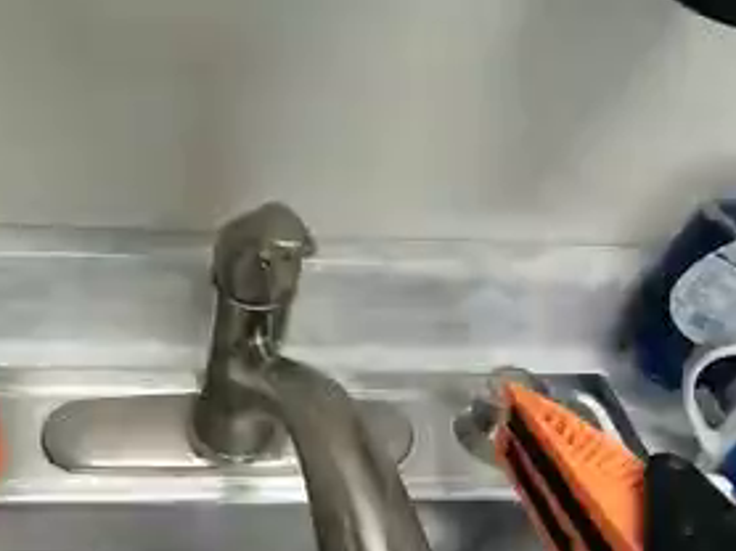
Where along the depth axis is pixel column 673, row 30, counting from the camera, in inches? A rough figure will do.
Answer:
About 16 in.
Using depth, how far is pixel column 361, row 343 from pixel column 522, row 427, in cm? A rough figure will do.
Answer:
It's about 34 cm.
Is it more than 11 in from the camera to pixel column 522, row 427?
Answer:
No.
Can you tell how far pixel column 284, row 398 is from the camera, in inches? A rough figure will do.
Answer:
Roughly 10 in.
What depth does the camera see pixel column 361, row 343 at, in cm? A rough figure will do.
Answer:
Roughly 52 cm from the viewpoint.
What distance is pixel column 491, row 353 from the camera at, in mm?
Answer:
554 mm or so.
